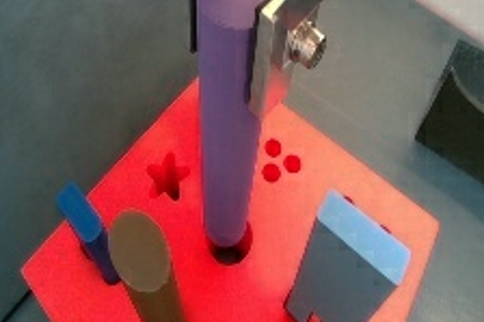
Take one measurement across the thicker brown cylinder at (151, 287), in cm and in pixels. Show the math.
Actual size ≈ 1.9 cm
Endpoints: (130, 294), (173, 280)
Size in pixels = √((173 - 130)² + (294 - 280)²) = 45 px
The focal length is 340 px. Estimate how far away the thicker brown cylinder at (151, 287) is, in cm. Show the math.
Distance = focal length · actual size / size in pixels = 340 · 1.9 / 45 = 14.4 cm
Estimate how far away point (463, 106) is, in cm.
31.1
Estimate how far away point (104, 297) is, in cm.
24.2
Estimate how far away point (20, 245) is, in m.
0.29
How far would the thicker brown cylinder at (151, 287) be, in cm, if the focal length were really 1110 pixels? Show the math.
Distance = focal length · actual size / size in pixels = 1110 · 1.9 / 45 = 46.9 cm
